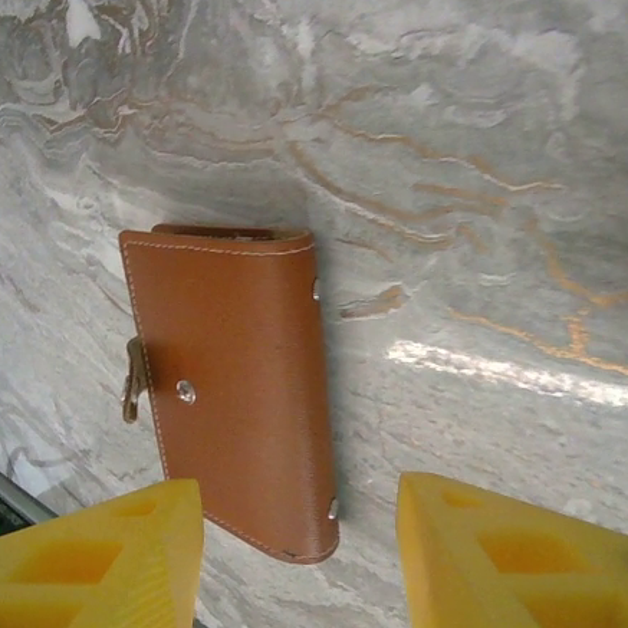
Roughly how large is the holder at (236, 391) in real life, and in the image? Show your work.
True size ≈ 11.1 cm
Opposite edges: (211, 226), (236, 537)
Size in the image = √((236 − 211)² + (537 − 226)²) = 312 px
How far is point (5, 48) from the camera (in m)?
0.243
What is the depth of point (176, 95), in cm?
18.1
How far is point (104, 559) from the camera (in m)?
0.071
